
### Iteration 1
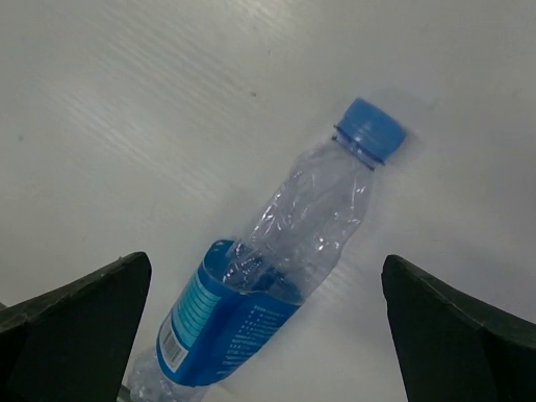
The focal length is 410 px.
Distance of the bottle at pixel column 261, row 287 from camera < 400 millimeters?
Yep

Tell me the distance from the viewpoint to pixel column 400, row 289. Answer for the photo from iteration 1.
It's roughly 126 millimeters from the lens.


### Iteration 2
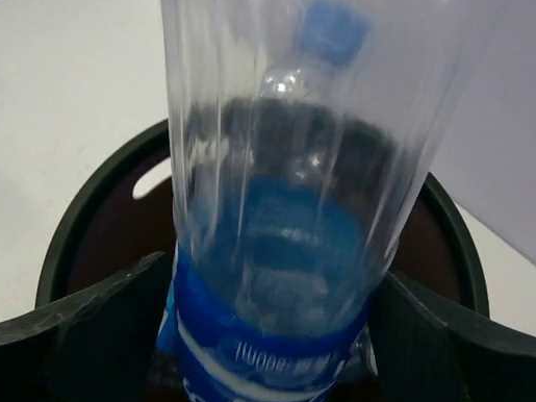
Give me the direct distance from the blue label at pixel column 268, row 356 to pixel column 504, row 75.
Best guess: 307 millimeters.

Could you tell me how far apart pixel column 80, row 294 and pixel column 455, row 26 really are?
Around 332 millimeters, point to point.

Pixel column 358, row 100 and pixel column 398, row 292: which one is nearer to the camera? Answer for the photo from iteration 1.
The closer one is pixel column 398, row 292.

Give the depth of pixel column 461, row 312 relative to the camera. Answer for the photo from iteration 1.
Maybe 88 millimeters.

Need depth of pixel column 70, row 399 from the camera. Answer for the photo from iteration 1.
Roughly 95 millimeters.

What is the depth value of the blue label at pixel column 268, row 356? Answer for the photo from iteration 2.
It's roughly 114 millimeters from the lens.

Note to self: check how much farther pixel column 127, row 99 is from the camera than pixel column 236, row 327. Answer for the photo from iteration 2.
Around 395 millimeters deeper.

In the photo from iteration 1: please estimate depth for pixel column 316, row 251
Depth: 244 millimeters.

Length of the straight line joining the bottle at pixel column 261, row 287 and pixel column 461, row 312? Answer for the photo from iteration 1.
Just about 144 millimeters.

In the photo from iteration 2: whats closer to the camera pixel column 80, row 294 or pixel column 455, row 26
Closer: pixel column 80, row 294

